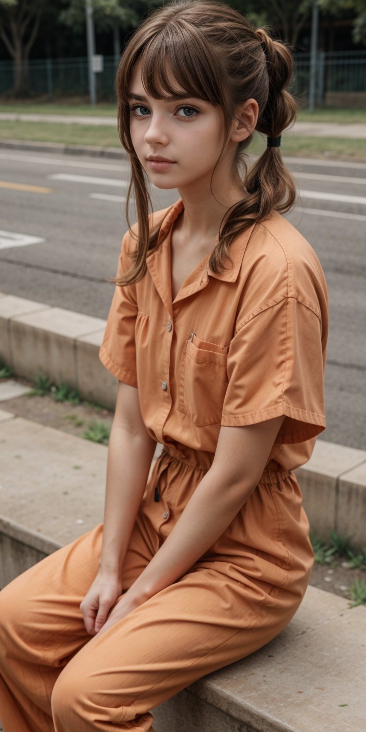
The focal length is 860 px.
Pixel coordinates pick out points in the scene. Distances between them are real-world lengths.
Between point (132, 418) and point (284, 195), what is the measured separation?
2.31ft

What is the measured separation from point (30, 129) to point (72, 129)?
140 centimetres

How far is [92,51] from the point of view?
95.9 feet

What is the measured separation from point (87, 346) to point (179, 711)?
2151mm

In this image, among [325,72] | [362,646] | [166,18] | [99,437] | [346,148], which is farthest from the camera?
[325,72]

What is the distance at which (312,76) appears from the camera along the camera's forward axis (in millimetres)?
26625

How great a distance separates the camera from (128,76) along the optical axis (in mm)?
1938

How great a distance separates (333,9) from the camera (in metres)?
24.4

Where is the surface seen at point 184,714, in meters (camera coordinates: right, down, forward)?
(0.00, 0.86, 2.13)

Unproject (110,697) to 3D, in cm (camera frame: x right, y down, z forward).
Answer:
(-15, 67, 174)

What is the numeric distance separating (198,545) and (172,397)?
37cm

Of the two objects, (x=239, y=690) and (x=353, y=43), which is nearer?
(x=239, y=690)

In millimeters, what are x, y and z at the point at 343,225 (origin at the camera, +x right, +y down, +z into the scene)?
(1769, -1549, 9441)

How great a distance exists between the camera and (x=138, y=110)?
197 centimetres

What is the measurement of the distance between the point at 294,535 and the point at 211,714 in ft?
1.53

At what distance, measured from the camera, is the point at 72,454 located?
3.44m

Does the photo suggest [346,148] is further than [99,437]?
Yes

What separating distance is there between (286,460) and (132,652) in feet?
1.85

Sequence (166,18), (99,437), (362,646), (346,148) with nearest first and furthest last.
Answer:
1. (166,18)
2. (362,646)
3. (99,437)
4. (346,148)

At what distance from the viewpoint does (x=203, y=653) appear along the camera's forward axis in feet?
6.15

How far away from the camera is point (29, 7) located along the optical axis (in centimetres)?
3495

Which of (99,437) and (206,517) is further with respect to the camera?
(99,437)

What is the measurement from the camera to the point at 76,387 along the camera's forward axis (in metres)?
4.25
